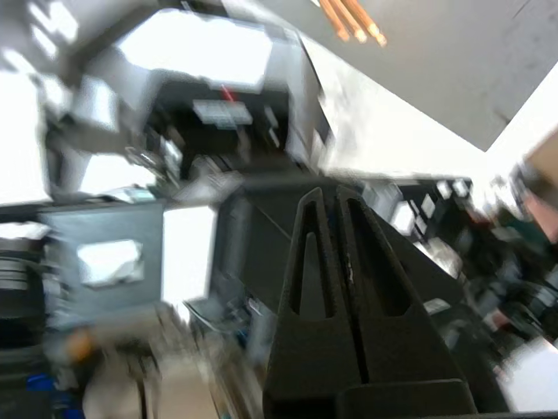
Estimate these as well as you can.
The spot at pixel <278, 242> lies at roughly 42.3 cm from the camera.
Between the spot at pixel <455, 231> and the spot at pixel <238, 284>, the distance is 38.8 cm.
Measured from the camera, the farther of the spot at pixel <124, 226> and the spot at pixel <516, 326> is the spot at pixel <516, 326>.
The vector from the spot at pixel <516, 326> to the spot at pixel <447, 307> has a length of 28.1 cm.
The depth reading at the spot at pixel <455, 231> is 63.6 cm.
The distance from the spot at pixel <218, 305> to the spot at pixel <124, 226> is 18.2 cm.
